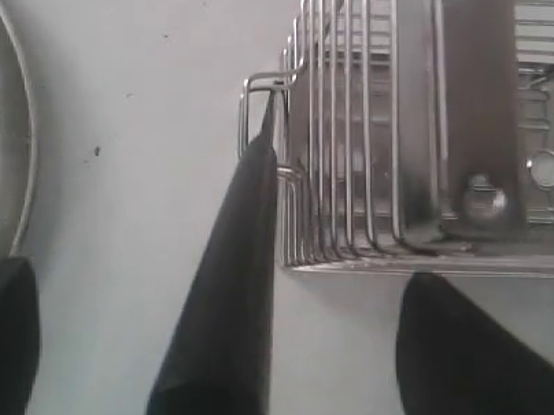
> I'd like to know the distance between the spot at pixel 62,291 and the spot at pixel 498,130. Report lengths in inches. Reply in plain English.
Straight line: 8.9 inches.
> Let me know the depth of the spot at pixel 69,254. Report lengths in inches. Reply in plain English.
It's roughly 11.4 inches from the lens.
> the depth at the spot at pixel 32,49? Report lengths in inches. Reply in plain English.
The camera is 11.8 inches from the spot at pixel 32,49.
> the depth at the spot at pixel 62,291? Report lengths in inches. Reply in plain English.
That's 11.3 inches.
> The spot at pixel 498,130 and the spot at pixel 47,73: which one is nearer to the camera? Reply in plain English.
Looks like the spot at pixel 498,130.
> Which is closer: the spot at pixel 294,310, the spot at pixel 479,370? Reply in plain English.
It's the spot at pixel 479,370.
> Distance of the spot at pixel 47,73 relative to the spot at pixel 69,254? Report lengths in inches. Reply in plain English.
3.3 inches
